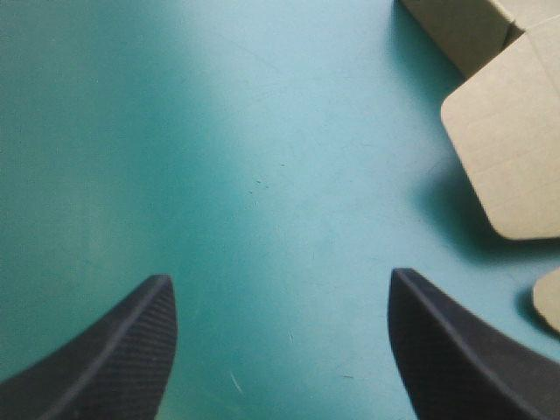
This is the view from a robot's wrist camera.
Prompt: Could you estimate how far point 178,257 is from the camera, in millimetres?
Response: Approximately 394 millimetres

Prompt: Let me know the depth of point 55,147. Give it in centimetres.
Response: Approximately 47.1 centimetres

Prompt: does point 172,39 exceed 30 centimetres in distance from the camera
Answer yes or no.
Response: Yes

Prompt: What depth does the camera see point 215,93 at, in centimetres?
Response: Approximately 48.1 centimetres

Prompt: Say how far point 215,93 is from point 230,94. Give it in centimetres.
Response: Approximately 1.7 centimetres

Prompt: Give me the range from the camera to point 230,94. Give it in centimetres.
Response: Approximately 47.8 centimetres

